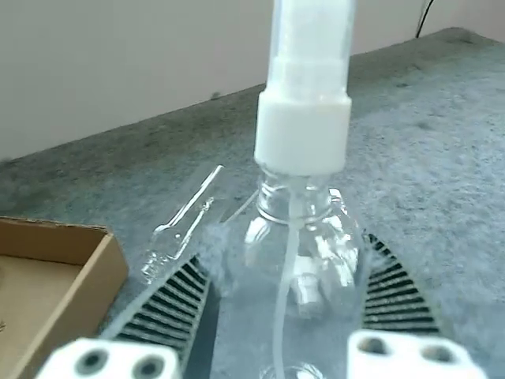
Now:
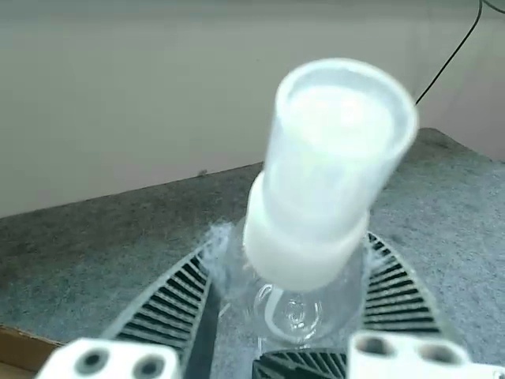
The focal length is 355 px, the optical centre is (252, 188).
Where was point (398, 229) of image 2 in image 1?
[424, 117]
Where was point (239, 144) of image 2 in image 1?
[250, 61]
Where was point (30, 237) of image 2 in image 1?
[58, 165]
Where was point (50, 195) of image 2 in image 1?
[71, 126]
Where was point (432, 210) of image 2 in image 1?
[460, 98]
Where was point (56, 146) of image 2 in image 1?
[68, 73]
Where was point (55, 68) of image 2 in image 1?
out of view
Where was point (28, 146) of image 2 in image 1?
[42, 75]
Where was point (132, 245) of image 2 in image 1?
[155, 161]
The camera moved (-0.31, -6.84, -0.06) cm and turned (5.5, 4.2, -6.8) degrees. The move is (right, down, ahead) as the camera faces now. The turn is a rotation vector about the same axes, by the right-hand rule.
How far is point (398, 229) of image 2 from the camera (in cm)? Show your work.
Same point in image 1: (424, 117)
Lens distortion: small
Corrected for the turn = (424, 117) rotated by (-5.5, -4.2, 6.8) degrees = (396, 172)
Disparity in y = 172 - 229 = -57 px
Pixels from centre = 172 - 188 = -16 px
Depth = (focal length * move down - pixels from centre * move ahead) / disparity = (355 * (-6.84) - (-16) * (-0.06)) / (-57) = (-2428.2 - 0.96) / (-57) = -2429.16 / (-57) = 42.6 cm
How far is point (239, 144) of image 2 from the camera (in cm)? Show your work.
Same point in image 1: (250, 61)
Lens distortion: small
Corrected for the turn = (250, 61) rotated by (-5.5, -4.2, 6.8) degrees = (237, 97)
Disparity in y = 97 - 144 = -47 px
Pixels from centre = 97 - 188 = -91 px
Depth = (focal length * move down - pixels from centre * move ahead) / disparity = (355 * (-6.84) - (-91) * (-0.06)) / (-47) = (-2428.2 - 5.46) / (-47) = -2433.66 / (-47) = 51.8 cm
